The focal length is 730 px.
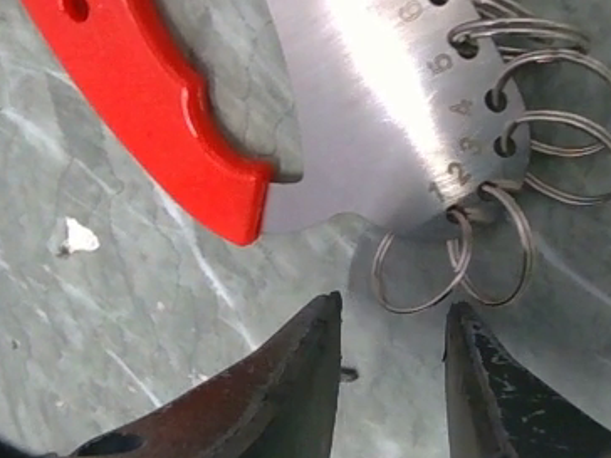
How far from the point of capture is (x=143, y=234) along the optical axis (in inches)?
7.27

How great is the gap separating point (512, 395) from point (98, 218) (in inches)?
5.04

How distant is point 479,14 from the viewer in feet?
0.386

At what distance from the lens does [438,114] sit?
127 mm

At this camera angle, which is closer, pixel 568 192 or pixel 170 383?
pixel 568 192

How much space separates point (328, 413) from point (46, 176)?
0.100m

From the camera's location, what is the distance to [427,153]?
0.429ft

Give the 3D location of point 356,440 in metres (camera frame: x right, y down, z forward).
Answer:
(0.013, 0.052, 0.179)

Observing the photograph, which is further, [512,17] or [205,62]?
[205,62]

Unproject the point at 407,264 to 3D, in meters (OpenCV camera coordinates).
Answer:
(0.022, 0.007, 0.151)

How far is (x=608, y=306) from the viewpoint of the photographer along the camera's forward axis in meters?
0.132

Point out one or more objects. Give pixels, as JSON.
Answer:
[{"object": "keyring", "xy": [470, 31]}]

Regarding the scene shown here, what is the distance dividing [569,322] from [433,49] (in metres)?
0.060

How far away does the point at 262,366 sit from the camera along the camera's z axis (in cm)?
10.6

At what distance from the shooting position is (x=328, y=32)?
131 mm

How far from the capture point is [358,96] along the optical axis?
0.133 metres

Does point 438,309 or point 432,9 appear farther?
point 438,309

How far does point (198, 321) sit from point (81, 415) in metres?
0.066
